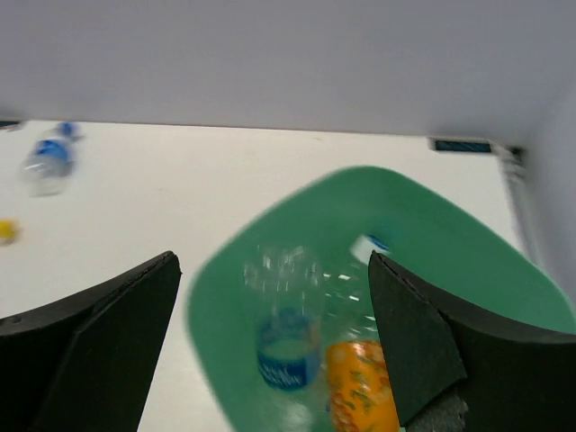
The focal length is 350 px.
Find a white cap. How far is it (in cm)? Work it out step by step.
Position in the image: (361, 243)
Edge pixels: (358, 260), (378, 240)
Apparent size = sqrt((378 - 358)^2 + (260 - 240)^2) = 28 px
Real size: about 2.5 cm
Distance = focal length * real size / apparent size = 350 * 2.5 / 28 = 31.2 cm
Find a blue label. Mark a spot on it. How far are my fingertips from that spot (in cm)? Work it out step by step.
Where the fingertips would meet: at (273, 260), depth: about 14.9 cm
Blue label: at (55, 148), depth: about 65.3 cm
Forward = object depth - fingertip depth = 65.3 - 14.9 = 50.4 cm
Right of the fingertips: about -43.0 cm
Down from the fingertips: about -15.2 cm
Straight-line distance = sqrt(forward^2 + right^2 + down^2) = sqrt(50.4^2 + (-43.0)^2 + (-15.2)^2) = 68.0 cm
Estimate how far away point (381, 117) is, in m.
0.637
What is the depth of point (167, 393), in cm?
44.7
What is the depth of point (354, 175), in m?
0.283
